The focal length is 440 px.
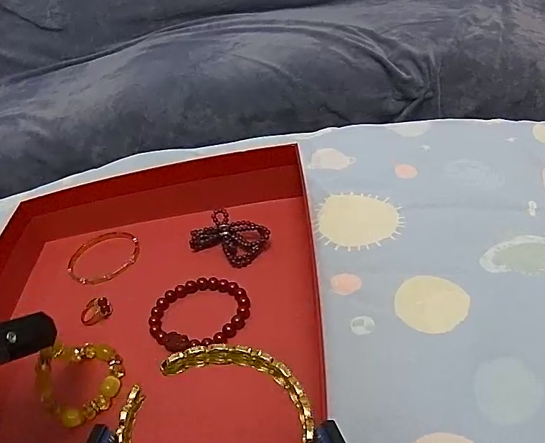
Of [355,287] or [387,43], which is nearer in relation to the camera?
[355,287]

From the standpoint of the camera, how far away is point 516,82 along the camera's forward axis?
788 mm

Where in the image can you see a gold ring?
[97,311]

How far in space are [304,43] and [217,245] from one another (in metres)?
0.64

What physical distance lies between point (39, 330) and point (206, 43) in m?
0.84

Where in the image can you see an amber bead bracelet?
[80, 385]

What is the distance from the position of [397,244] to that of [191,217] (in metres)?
0.16

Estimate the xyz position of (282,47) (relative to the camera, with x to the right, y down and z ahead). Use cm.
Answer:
(2.8, -34.6, 83.4)

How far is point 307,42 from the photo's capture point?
2.742ft

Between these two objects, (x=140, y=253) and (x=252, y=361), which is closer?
(x=252, y=361)

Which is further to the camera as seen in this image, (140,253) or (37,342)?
(140,253)

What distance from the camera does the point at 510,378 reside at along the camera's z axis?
0.21 metres

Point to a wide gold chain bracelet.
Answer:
[220, 439]

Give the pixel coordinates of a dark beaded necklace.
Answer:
[231,239]

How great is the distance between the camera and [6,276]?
30.8 centimetres

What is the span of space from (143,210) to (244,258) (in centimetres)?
10.9

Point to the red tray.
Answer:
[306, 273]

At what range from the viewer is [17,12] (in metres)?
1.17

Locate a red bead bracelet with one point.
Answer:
[198, 313]

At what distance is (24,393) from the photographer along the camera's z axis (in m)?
0.24

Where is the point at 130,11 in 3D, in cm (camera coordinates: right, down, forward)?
(-36.5, -60.7, 110.5)

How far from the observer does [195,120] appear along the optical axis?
836 millimetres

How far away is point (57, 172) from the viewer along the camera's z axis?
0.86m
